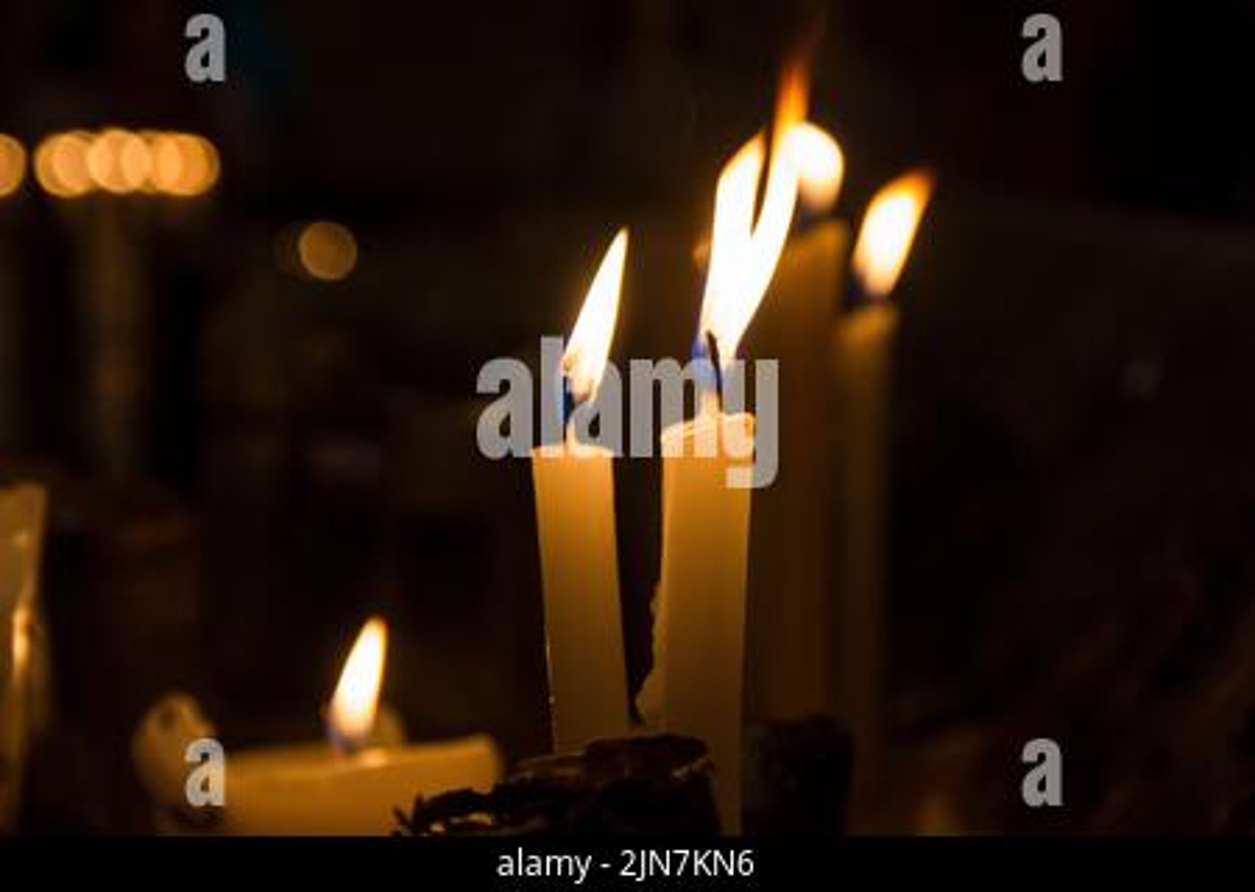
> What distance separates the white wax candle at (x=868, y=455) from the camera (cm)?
86.3
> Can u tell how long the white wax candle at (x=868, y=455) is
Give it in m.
0.180
